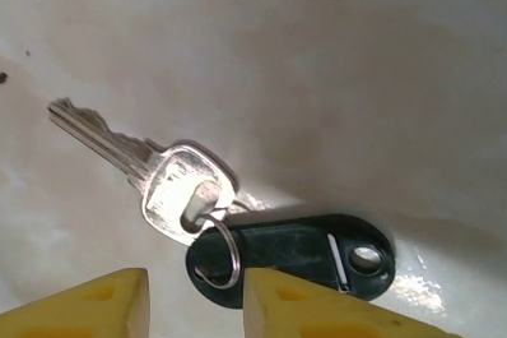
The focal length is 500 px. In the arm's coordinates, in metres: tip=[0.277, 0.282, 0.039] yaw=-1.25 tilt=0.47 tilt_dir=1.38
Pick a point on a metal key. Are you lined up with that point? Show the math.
Metal key: at (172, 176)
Spot straight below the gripper: (241, 230)
Offset right in the image ≈ -0.018 m
Offset up in the image ≈ 0.009 m
Image right, in the arm's axes = (cos(yaw), sin(yaw)) = (cos(-1.25), sin(-1.25)) = (0.315, -0.949)
Image up, in the arm's axes = (-sin(yaw), cos(yaw)) = (0.949, 0.315)
Move = offset right × image right + offset up × image up = -0.018 × (0.315, -0.949) + 0.009 × (0.949, 0.315) = (0.003, 0.020) m
Target = tip + move = (0.277, 0.282) + (0.003, 0.020) = (0.280, 0.302) m
Length of the move = √(0.003² + 0.020²) = 0.02022 m
Lined up (within 0.02 m)? 0.02022 ≥ 0.02, so no
